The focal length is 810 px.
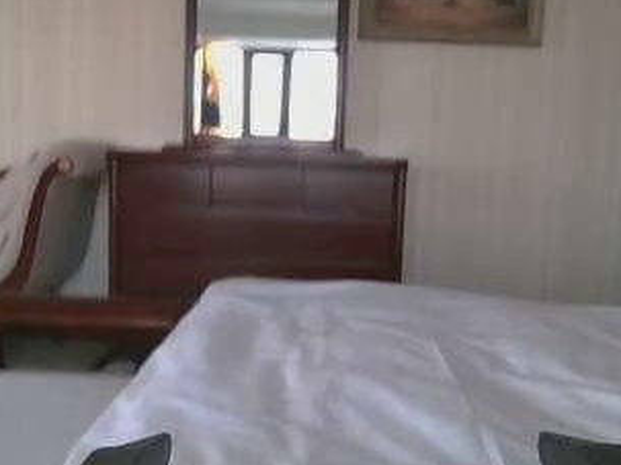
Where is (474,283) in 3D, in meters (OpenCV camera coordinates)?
(0.743, 0.236, 3.663)

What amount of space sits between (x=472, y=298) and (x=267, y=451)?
911mm

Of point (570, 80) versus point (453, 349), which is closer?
point (453, 349)

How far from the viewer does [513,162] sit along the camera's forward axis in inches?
142.16

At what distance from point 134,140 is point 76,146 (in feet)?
2.213

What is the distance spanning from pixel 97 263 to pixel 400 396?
270.3 centimetres

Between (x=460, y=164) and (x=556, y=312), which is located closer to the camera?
(x=556, y=312)

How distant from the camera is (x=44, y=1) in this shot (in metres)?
3.519

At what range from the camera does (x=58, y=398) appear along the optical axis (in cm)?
144.3

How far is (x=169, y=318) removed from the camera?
5.297ft

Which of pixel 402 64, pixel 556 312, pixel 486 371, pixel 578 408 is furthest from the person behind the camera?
pixel 402 64

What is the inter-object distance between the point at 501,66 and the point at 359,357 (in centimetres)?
272.9

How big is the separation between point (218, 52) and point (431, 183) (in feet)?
3.589

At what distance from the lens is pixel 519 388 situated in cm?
102.5

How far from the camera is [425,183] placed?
11.868 feet

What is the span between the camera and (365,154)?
325.5 cm

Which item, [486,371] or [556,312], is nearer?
[486,371]

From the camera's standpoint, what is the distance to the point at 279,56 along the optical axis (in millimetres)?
3523

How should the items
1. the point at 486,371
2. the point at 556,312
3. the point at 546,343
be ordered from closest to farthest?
the point at 486,371 → the point at 546,343 → the point at 556,312

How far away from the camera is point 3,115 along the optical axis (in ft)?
11.701

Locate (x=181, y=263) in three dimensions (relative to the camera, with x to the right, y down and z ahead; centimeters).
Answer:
(-50.4, 12.3, 315.6)

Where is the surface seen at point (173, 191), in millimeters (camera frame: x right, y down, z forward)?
(-531, -155, 3134)

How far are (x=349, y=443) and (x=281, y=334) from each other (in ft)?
1.484
